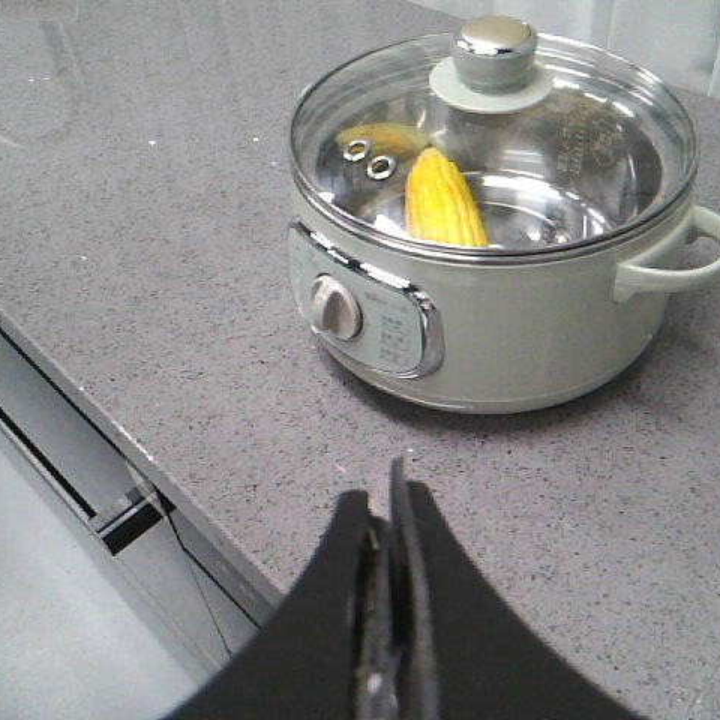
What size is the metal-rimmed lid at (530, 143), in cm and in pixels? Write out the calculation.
Real size ≈ 23.1 cm
Edges: (291, 143), (696, 143)
Size in the image = 696 - 291 = 405 px
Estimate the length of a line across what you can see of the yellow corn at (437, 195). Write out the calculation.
Real size ≈ 4.4 cm
Edges: (406, 193), (473, 198)
Size in the image = √((473 - 406)² + (198 - 193)²) = 67 px
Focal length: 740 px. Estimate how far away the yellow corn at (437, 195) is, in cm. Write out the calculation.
Distance from the camera = focal length × real size / size in the image = 740 × 4.4 / 67 = 48.6 cm
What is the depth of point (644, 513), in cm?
40.8
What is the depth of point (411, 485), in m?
0.116
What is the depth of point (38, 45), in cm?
89.4
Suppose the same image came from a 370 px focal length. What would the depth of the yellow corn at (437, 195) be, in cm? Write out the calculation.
Distance from the camera = focal length × real size / size in the image = 370 × 4.4 / 67 = 24.3 cm
